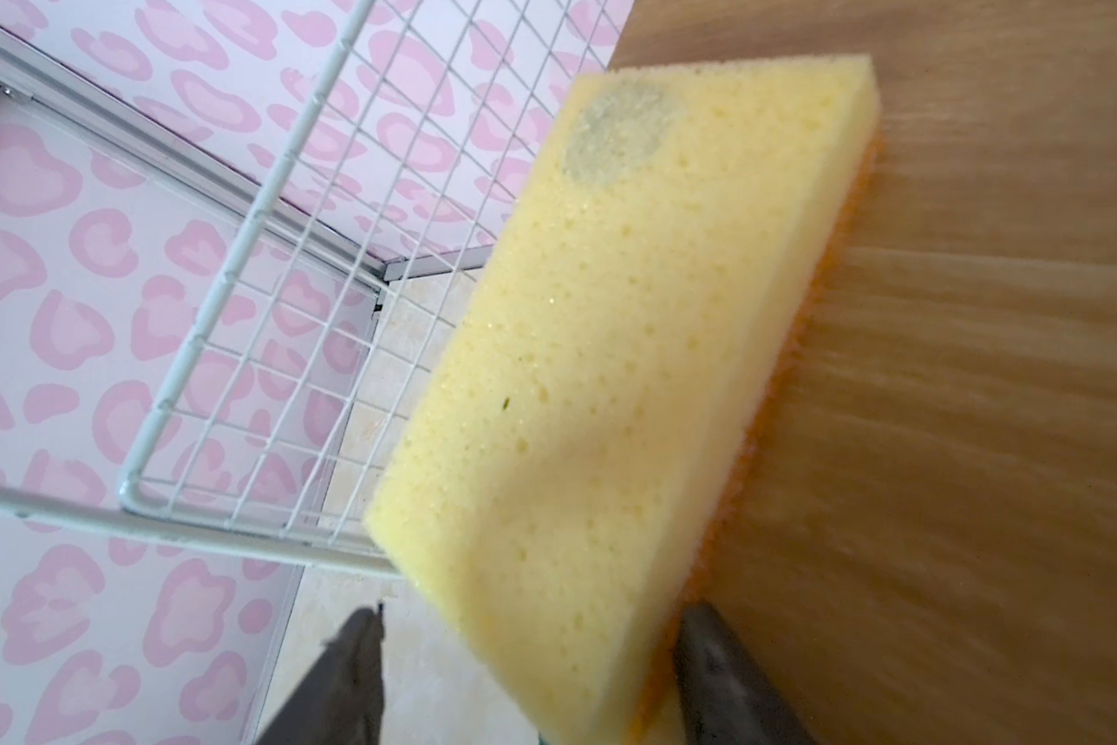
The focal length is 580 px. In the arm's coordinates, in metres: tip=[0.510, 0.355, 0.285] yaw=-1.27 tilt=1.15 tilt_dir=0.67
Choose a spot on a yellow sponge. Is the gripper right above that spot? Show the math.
Yellow sponge: pixel (629, 362)
Going straight down, the gripper lands at: (521, 640)
Gap right in the picture ~ 0.024 m
Gap up in the picture ~ 0.038 m
Picture right, in the arm's axes = (cos(yaw), sin(yaw)) = (cos(-1.27), sin(-1.27)) = (0.296, -0.955)
Picture up, in the arm's axes = (-sin(yaw), cos(yaw)) = (0.955, 0.296)
Move = gap right * picture right + gap up * picture up = 0.024 * (0.296, -0.955) + 0.038 * (0.955, 0.296) = (0.043, -0.012) m
New position = tip + move = (0.510, 0.355) + (0.043, -0.012) = (0.553, 0.343) m
Distance to move = sqrt(0.043**2 + (-0.012)**2) = 0.045 m
Lined up (within 0.02 m)? 0.045 >= 0.02, so no
